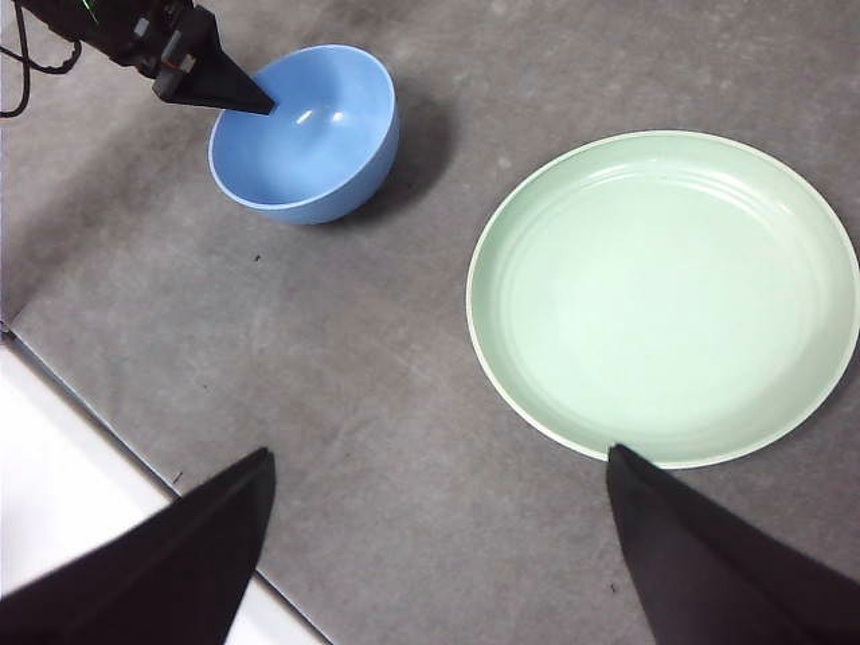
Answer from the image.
[request] How much lateral travel brings the tool tip in line with the plate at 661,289?
A) left by 12.4cm
B) right by 12.4cm
[reply] B) right by 12.4cm
[request] fingertips to the plate, forward component along the tool axis only?
A) 22.2cm
B) 44.5cm
C) 11.1cm
[reply] A) 22.2cm
[request] How far ahead, along the approach direction, is the bowl at 305,161 from the gripper fingers?
A) 35.8cm
B) 73.8cm
[reply] A) 35.8cm
[request] Report the horizontal and vertical correction that brings the gripper in line with the bowl at 305,161.
A) left by 10.0cm; up by 1.9cm
B) right by 10.0cm; up by 1.9cm
[reply] A) left by 10.0cm; up by 1.9cm
